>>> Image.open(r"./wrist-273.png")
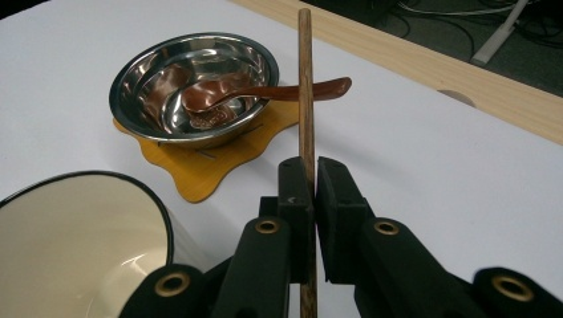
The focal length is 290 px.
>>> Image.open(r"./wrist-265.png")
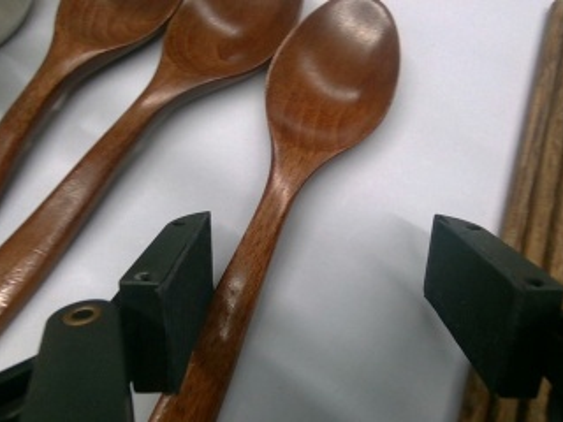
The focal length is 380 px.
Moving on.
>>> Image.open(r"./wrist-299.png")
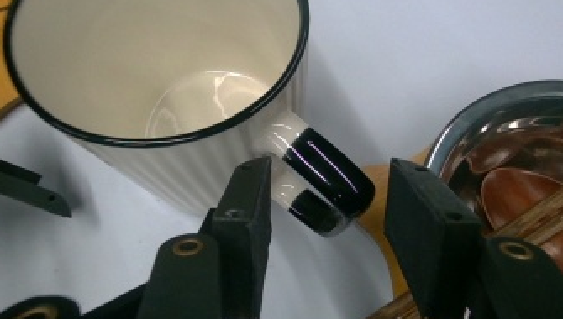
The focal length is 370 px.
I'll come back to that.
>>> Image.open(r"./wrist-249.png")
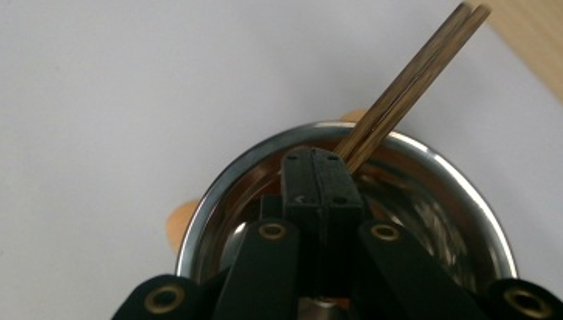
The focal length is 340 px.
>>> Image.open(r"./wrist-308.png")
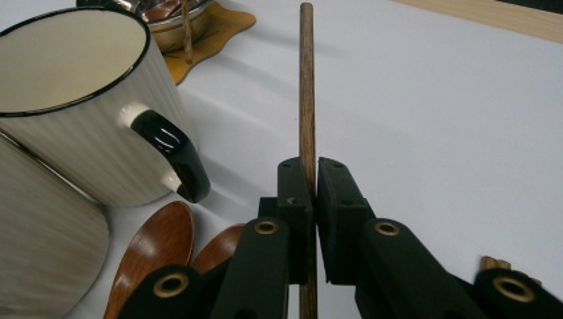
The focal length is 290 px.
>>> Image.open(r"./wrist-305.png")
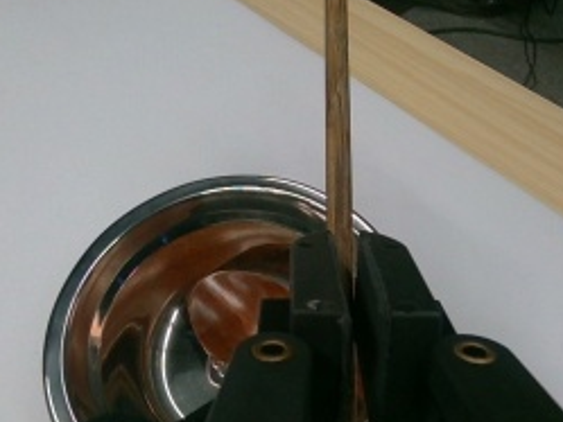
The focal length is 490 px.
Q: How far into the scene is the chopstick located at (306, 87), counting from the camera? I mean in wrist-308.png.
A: Approximately 121 mm.
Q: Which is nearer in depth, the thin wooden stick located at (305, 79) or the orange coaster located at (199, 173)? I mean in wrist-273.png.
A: The thin wooden stick.
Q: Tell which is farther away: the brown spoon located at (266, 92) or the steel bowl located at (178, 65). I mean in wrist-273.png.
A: The steel bowl.
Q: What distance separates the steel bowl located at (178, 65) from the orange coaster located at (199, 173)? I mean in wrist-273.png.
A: Approximately 115 mm.
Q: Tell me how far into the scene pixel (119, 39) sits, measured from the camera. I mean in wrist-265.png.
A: Approximately 136 mm.
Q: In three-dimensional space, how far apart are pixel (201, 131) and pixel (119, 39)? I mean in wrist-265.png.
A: Approximately 46 mm.
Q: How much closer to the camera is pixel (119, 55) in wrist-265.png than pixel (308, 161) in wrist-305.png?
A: 159 mm.
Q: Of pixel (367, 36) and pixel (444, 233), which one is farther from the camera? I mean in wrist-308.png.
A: Pixel (367, 36).
